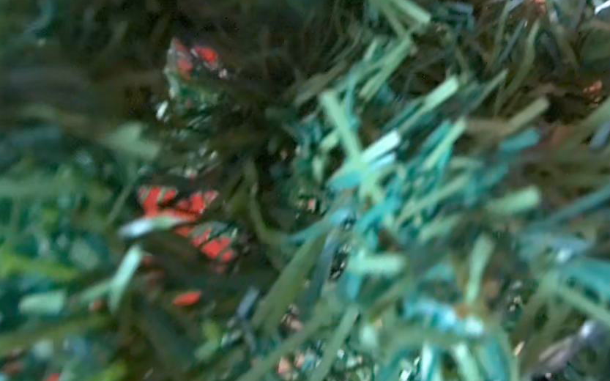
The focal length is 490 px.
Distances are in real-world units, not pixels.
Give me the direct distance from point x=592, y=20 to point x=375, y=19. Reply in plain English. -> The estimated distance from point x=375, y=19 to point x=592, y=20 is 6.5 centimeters.
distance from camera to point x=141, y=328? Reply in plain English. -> The distance from the camera to point x=141, y=328 is 8.0 centimeters.
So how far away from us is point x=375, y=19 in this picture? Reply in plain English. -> Looking through the camera, point x=375, y=19 is about 9.1 centimeters away.
